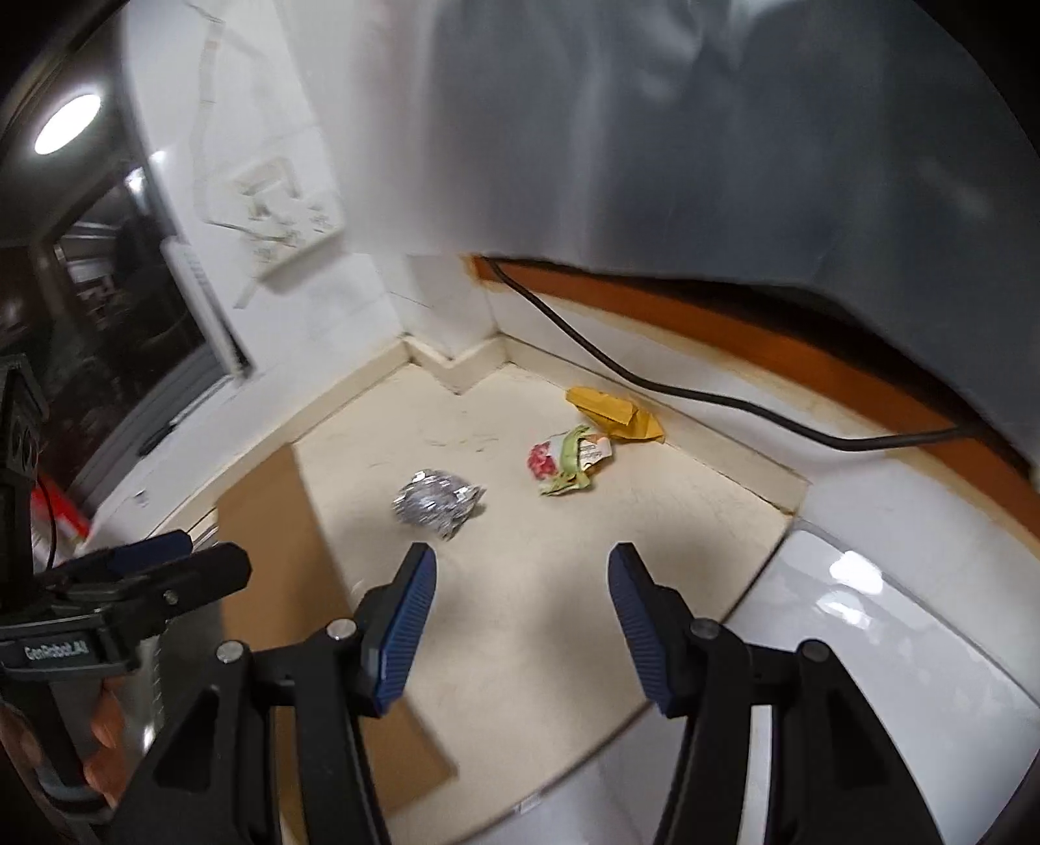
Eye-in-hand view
> Width across the crumpled foil ball at x=437, y=502, please. Use m. Just the number.
0.063
> Okay, the yellow wrapper at x=616, y=413 versus the brown cardboard sheet at x=286, y=553: which one's closer to the camera?
yellow wrapper
> Length of the straight line joining the brown cardboard sheet at x=286, y=553 and the crumpled foil ball at x=437, y=502, in m? Just the number.
0.198
